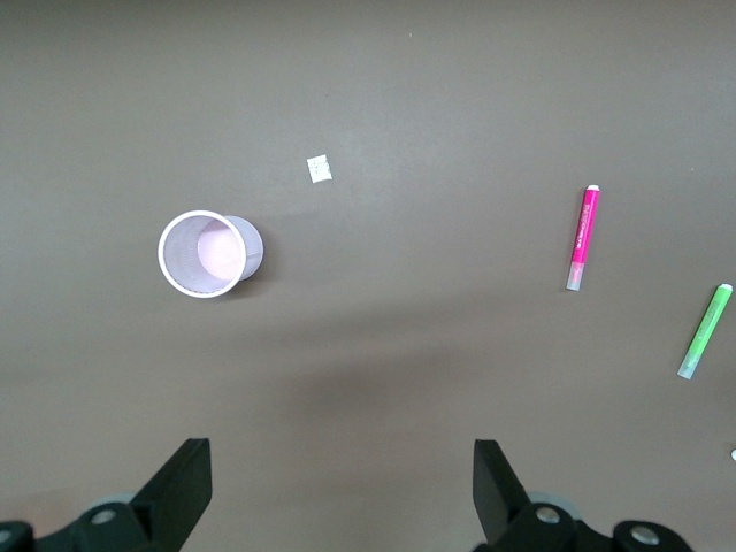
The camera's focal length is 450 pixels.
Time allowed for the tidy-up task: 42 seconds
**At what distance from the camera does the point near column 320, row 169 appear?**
53.9 centimetres.

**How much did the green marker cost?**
Can't tell from the photo

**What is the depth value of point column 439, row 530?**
Maybe 60.5 centimetres.

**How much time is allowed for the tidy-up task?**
The tidy-up task is allowed 42 seconds.

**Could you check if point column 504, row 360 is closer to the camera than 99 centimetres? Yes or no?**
yes

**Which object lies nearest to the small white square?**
The white cup is the nearest object to the small white square.

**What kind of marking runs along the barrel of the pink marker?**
Small pale lettering

